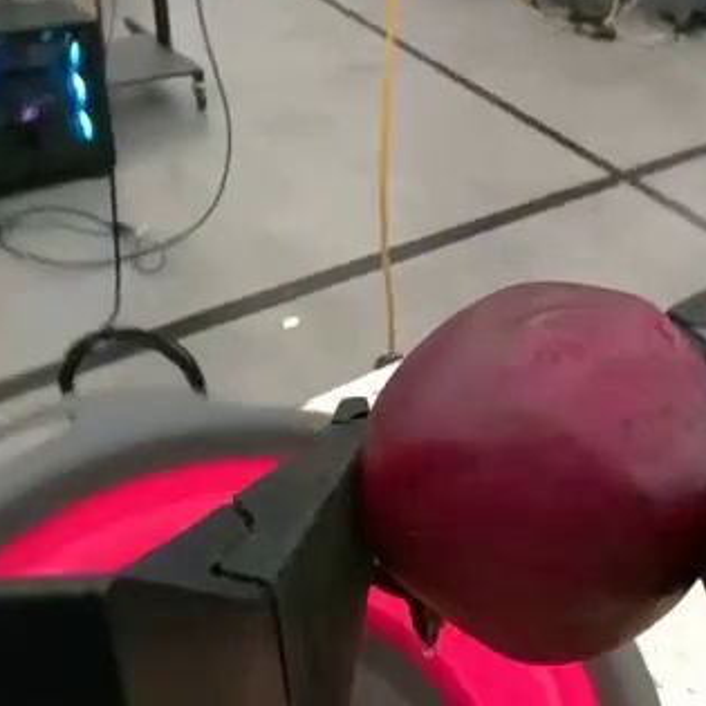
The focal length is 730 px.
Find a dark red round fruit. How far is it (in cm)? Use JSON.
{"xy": [543, 451], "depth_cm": 7.8}
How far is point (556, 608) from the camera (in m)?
0.080
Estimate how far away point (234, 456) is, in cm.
23.1
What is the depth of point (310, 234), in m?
2.175
